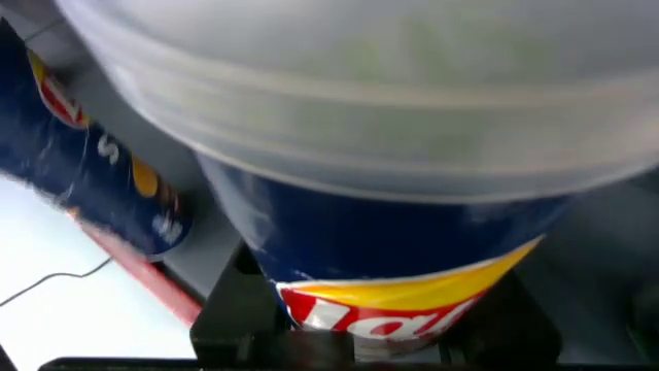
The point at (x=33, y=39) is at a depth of 0.513 m.
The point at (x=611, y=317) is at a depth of 0.249 m.
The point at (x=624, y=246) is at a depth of 0.273 m.
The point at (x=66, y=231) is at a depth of 0.392 m.
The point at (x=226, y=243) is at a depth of 0.300 m.
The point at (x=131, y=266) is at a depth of 0.307 m.
